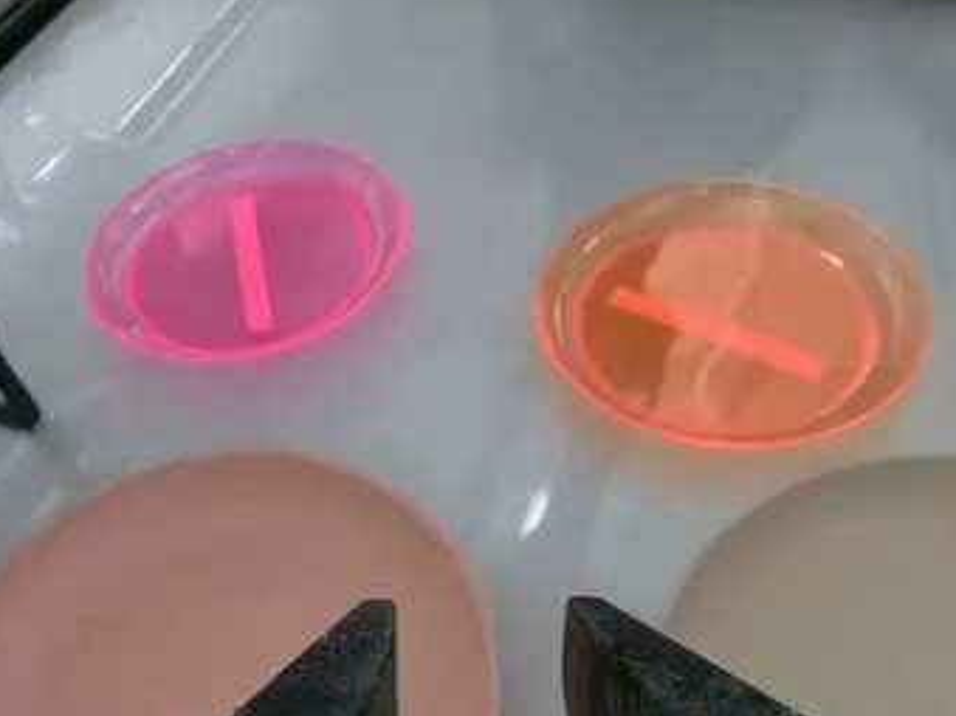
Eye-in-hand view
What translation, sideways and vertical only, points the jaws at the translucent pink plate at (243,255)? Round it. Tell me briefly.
Roughly 9 cm to the left and 1 cm up.
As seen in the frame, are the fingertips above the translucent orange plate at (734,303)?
No.
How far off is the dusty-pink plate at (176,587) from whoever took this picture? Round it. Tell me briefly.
Approximately 34 cm.
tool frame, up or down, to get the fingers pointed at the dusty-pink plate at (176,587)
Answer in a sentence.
In the gripper frame, the vertical direction toward the dusty-pink plate at (176,587) is down.
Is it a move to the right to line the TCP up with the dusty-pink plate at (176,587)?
no
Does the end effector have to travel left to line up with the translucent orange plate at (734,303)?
no
